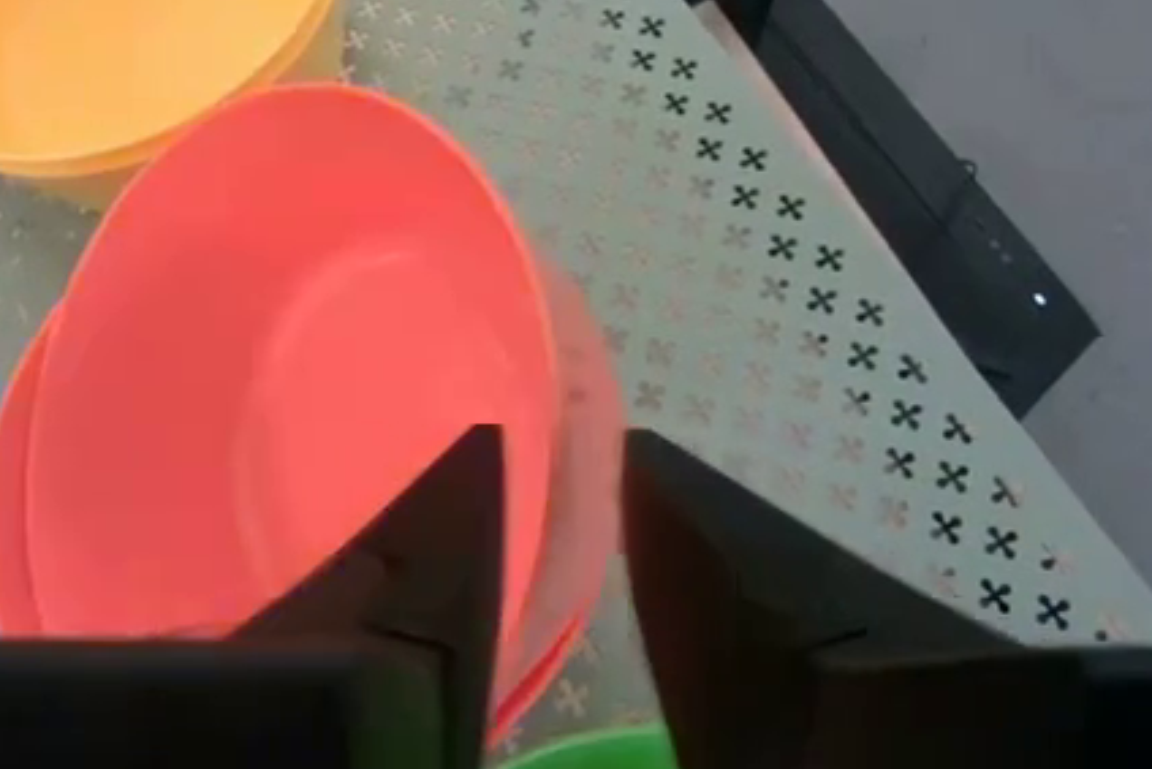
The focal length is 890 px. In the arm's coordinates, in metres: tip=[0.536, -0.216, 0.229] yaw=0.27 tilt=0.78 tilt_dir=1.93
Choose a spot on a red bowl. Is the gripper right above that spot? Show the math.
Red bowl: at (286, 360)
Going straight down, the gripper lands at: (570, 567)
Error right in the image: about -0.059 m
Error up in the image: about 0.041 m
Image right, in the arm's axes = (cos(yaw), sin(yaw)) = (cos(0.27), sin(0.27)) = (0.964, 0.267)
Image up, in the arm's axes = (-sin(yaw), cos(yaw)) = (-0.267, 0.964)
Move = error right * image right + error up * image up = -0.059 * (0.964, 0.267) + 0.041 * (-0.267, 0.964) = (-0.068, 0.024) m
Goal = tip + move = (0.536, -0.216) + (-0.068, 0.024) = (0.468, -0.192) m
Length of the move = sqrt((-0.068)^2 + 0.024^2) = 0.072 m
Lined up (within 0.02 m)? 0.072 >= 0.02, so no
